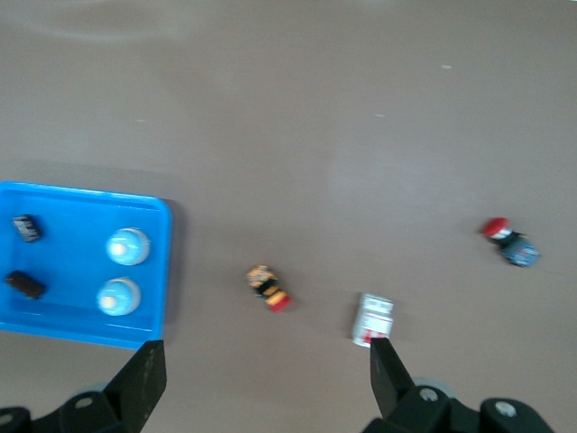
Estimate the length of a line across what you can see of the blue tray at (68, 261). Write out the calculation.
Actual span ~ 26.2 cm
Opposite edges: (72, 339), (88, 190)
Span in pixels = sqrt((88 - 72)**2 + (339 - 190)**2) = 150 px
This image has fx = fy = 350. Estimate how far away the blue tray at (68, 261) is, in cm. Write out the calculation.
Depth = focal length * actual span / span in pixels = 350 * 26.2 / 150 = 61.1 cm
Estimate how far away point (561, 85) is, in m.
0.534
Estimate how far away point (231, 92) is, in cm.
58.5
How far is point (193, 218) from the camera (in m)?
0.602
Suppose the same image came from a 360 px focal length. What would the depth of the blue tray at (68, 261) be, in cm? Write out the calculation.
Depth = focal length * actual span / span in pixels = 360 * 26.2 / 150 = 62.9 cm
